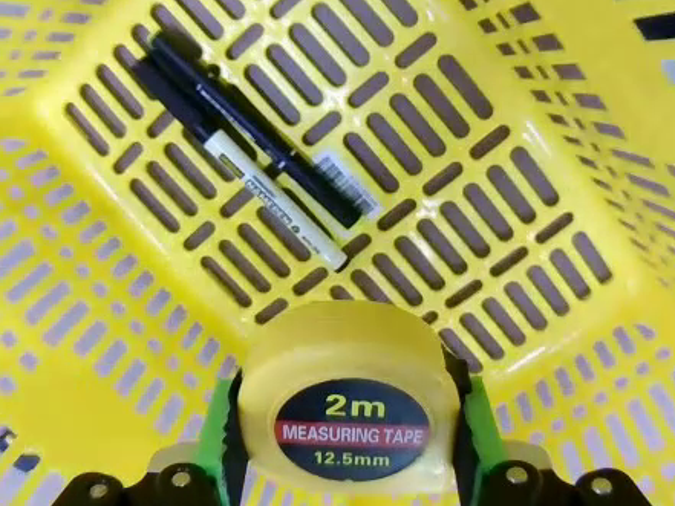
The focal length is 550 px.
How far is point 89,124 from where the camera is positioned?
26.1 cm

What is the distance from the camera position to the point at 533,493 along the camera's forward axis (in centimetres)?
9.3

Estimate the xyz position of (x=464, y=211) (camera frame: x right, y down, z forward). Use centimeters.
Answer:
(5.9, -1.9, 25.6)

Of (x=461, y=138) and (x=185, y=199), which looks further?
(x=185, y=199)

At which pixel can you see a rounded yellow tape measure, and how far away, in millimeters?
(346, 410), 122 millimeters

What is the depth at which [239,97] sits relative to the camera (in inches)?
9.69

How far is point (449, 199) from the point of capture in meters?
0.254

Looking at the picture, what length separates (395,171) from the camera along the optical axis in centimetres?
25.2

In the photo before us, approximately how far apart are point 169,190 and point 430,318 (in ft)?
0.483

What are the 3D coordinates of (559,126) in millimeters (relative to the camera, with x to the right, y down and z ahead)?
(92, -52, 215)

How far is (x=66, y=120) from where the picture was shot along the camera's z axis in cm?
25.7

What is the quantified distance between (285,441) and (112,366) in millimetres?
124

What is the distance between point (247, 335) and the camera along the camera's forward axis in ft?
0.954

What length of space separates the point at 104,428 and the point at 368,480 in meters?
0.120

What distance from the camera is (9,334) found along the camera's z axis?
18.6 cm

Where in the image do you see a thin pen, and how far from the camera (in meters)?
[167,94], 0.236 meters

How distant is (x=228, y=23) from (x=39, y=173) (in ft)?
0.381

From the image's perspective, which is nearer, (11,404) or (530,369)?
(11,404)

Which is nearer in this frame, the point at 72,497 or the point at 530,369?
the point at 72,497
